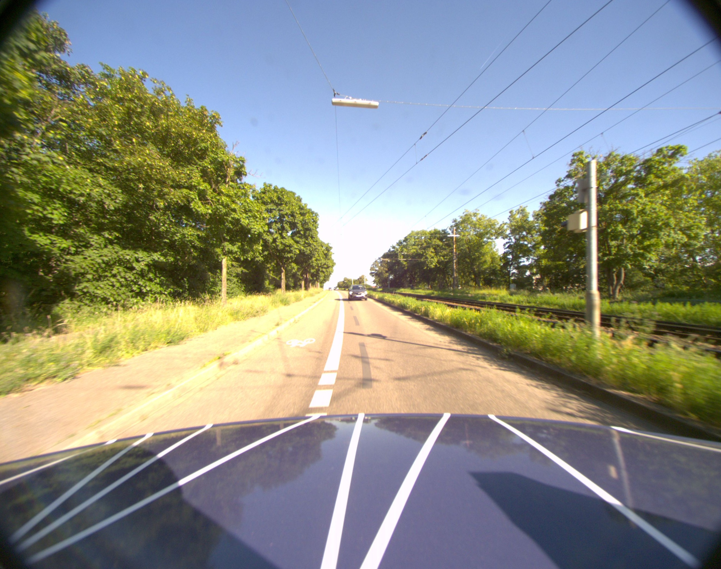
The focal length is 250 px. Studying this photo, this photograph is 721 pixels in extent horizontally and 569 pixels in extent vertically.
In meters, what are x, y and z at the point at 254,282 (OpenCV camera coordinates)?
(-12.19, -0.59, 28.88)

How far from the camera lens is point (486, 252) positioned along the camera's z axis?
45.2 m

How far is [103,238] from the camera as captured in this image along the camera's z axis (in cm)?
1033

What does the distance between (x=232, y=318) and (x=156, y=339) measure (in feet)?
13.8

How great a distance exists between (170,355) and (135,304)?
8962 millimetres

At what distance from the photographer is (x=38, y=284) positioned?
8.65 m

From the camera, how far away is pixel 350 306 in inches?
770

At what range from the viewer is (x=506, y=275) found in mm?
39516

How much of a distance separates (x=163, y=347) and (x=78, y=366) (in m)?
1.62

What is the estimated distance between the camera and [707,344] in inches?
277

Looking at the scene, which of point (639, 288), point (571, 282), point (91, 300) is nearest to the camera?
point (91, 300)

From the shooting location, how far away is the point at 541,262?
2371 centimetres

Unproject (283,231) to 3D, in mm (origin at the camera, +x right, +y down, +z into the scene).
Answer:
(-6616, -4731, 21442)

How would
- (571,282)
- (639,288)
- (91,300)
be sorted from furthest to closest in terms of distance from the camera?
(571,282)
(639,288)
(91,300)

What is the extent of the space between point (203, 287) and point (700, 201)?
45.1 meters

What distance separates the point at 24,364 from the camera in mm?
4322

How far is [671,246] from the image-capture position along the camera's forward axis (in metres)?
14.3

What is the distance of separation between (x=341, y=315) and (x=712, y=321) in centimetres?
1347

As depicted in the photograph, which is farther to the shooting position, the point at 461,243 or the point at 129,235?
the point at 461,243

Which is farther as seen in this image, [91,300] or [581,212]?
[581,212]

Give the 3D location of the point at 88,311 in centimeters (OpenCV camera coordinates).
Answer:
(-1042, 91, 964)

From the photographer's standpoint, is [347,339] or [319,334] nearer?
[347,339]

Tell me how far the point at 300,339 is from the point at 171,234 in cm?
944
